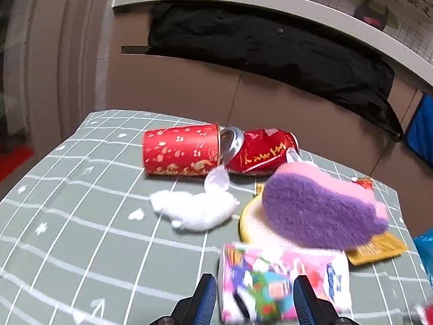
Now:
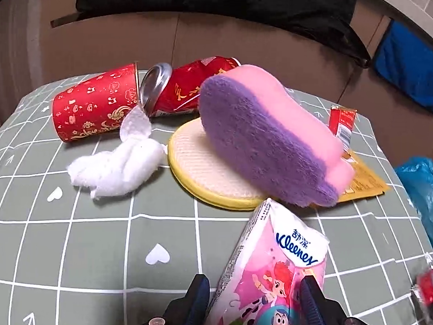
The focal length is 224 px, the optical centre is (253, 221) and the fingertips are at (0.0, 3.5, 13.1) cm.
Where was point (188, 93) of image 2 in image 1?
[253, 159]
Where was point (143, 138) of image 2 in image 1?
[221, 191]
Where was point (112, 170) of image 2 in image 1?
[196, 211]
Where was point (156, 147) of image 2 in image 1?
[232, 200]
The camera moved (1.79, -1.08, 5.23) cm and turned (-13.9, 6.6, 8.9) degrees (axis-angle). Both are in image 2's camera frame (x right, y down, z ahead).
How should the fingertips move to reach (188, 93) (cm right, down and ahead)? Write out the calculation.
Match in image 1: (253, 159)
Lens distortion: too large to triangulate
Depth by eye ≈ 17.9 cm
Right of the camera ≈ -6.0 cm
Down from the camera ≈ -11.9 cm
Offset = (right, down, depth) - fingertips = (-6.0, -11.9, 17.9) - (0.0, 3.5, 13.1) = (-6.0, -15.4, 4.8) cm
If I closed now, would that point be between the fingertips? no
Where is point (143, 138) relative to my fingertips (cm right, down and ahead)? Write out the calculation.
Match in image 1: (221, 191)
Lens distortion: too large to triangulate
Depth by eye ≈ 13.4 cm
Right of the camera ≈ -7.6 cm
Down from the camera ≈ -5.7 cm
Offset = (right, down, depth) - fingertips = (-7.6, -5.7, 13.4) - (0.0, 3.5, 13.1) = (-7.6, -9.2, 0.3) cm
If I closed now, would that point be between the fingertips? no
